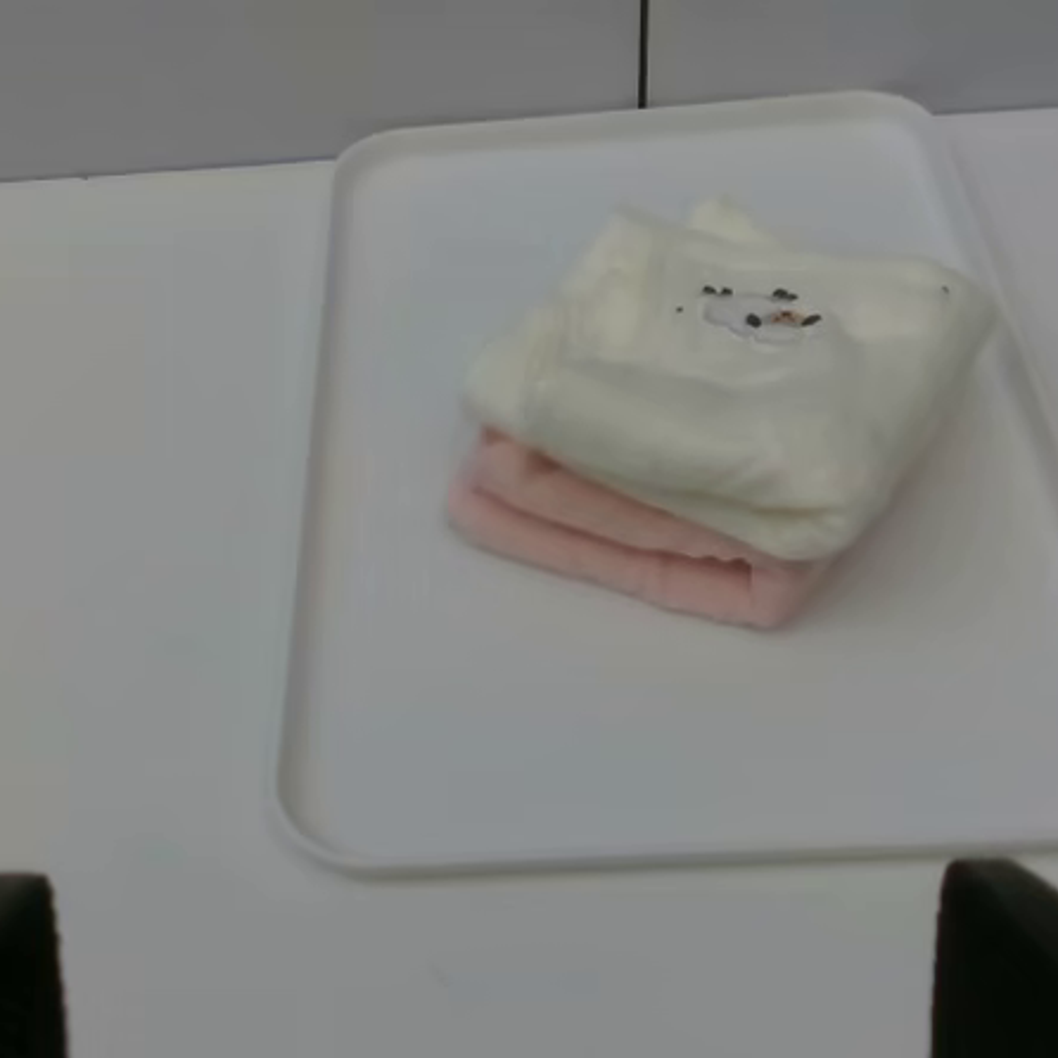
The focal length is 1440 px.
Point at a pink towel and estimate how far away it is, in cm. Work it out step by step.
Location: (603, 534)
Edge pixels: (458, 477), (794, 614)
Size in the image = sqrt((794 - 458)**2 + (614 - 477)**2) = 363 px
Physical size ~ 12.0 cm
Depth = focal length * physical size / size in the image = 1440 * 12.0 / 363 = 47.6 cm
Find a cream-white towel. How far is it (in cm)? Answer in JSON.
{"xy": [734, 366], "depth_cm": 44.5}
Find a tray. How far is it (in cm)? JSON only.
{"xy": [380, 781], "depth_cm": 43.6}
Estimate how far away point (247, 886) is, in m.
0.42
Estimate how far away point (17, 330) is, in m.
0.58
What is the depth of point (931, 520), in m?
0.48
